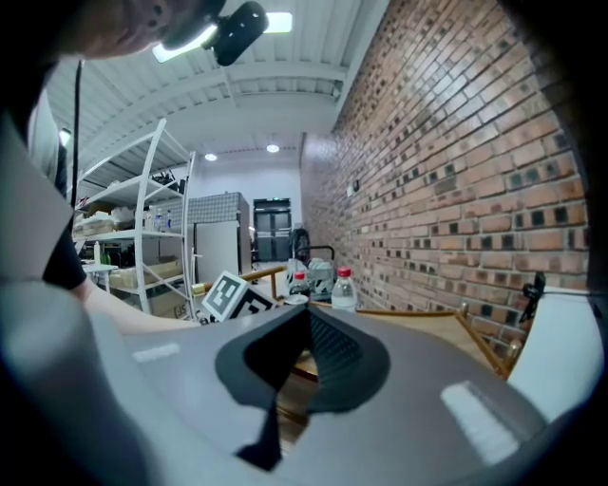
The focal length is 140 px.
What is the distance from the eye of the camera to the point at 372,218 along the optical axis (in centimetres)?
104.7

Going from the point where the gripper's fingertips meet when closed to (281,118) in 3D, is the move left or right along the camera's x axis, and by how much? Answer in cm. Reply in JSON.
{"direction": "left", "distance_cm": 29.5}

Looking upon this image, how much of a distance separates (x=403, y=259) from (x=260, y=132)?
2.327 m

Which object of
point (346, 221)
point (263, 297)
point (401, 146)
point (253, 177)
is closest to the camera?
point (263, 297)

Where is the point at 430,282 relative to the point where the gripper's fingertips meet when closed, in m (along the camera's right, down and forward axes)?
(0.607, 0.164, 0.433)

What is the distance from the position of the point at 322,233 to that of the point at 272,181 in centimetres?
407.7

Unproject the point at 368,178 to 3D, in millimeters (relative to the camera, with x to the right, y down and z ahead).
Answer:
(510, -468, 1061)

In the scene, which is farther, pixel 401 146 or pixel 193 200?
pixel 193 200

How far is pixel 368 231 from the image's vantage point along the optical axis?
1.132 metres

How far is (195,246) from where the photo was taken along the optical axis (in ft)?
7.408

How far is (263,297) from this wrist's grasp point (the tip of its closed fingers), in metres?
0.114

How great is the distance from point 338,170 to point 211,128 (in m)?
1.917

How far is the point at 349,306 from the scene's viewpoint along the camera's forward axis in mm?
315

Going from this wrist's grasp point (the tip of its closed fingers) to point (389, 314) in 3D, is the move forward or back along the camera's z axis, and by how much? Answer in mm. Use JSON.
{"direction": "forward", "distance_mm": 277}

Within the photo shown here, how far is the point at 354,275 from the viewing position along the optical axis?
55.39 inches

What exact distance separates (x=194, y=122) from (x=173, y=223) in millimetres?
1918

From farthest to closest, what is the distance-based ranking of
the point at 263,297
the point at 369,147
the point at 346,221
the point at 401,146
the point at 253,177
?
the point at 253,177, the point at 346,221, the point at 369,147, the point at 401,146, the point at 263,297

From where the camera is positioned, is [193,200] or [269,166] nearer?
[193,200]

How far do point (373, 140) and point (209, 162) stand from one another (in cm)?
740.2

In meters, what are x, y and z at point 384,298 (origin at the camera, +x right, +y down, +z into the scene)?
(0.567, 0.442, 0.906)

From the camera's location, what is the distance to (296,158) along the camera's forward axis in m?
5.773

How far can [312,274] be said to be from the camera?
1.948 m

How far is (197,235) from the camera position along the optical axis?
2.279 meters

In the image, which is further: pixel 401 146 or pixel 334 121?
pixel 334 121

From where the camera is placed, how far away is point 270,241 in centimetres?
570.9

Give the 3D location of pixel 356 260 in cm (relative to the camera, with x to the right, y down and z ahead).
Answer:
(51.0, 23.3, 135.6)

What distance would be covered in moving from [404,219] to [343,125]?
53.18 inches
